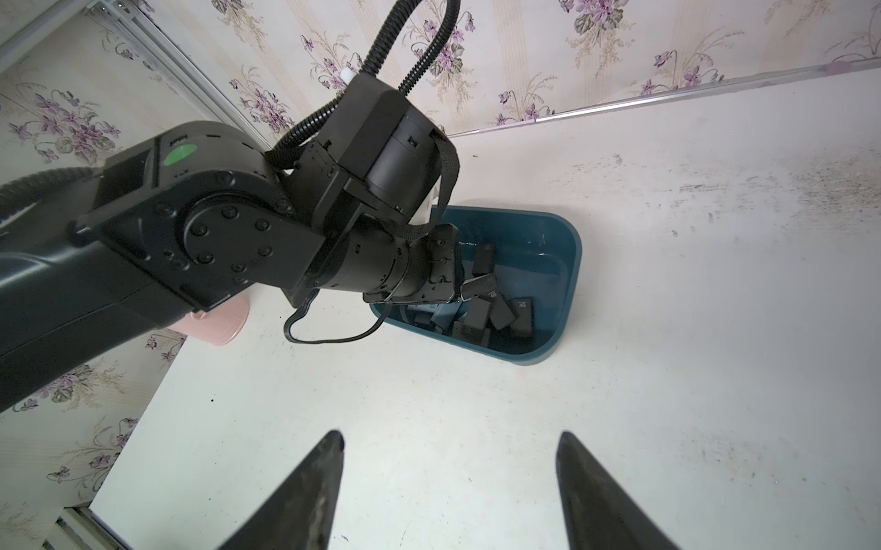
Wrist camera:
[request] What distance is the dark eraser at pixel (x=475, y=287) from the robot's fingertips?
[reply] 11.1 inches.
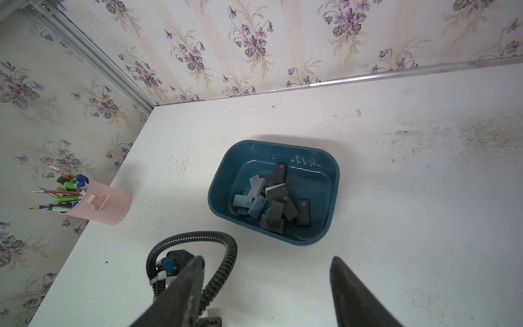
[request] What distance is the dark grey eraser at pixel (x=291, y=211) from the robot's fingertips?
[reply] 10.3 inches.
